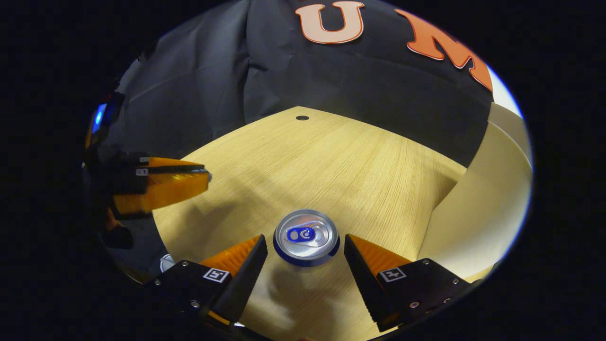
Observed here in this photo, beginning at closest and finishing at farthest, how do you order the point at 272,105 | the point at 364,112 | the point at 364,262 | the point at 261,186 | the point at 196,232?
the point at 364,262, the point at 196,232, the point at 261,186, the point at 364,112, the point at 272,105

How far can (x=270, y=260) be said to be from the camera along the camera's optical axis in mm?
171

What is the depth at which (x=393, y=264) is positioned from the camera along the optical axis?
78 millimetres

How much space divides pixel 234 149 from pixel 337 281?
1.303 ft

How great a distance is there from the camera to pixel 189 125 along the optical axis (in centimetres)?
55.5

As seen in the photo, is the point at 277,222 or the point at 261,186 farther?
the point at 261,186

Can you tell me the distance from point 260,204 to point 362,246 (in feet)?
0.592

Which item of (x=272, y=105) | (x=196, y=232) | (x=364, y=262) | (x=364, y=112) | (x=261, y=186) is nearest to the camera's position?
(x=364, y=262)

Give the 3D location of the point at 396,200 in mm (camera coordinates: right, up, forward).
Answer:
(175, -56, 248)

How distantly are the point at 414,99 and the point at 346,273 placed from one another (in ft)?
1.758

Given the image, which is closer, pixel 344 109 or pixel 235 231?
pixel 235 231

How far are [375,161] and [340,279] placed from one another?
0.294m

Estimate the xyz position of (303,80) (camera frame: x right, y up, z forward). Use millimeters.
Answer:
(-5, 483, 562)

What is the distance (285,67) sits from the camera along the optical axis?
544 millimetres

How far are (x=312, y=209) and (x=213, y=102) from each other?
697 mm

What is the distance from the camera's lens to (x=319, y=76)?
0.494m

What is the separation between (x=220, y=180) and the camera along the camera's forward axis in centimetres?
28.6

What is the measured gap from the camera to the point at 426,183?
276 millimetres

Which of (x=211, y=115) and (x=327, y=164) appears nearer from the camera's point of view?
(x=327, y=164)

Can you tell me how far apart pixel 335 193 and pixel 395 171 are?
0.169 meters

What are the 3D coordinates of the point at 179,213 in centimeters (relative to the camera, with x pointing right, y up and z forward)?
(-24.9, -8.8, 21.4)

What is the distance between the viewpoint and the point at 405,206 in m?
0.235

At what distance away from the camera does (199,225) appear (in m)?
0.201
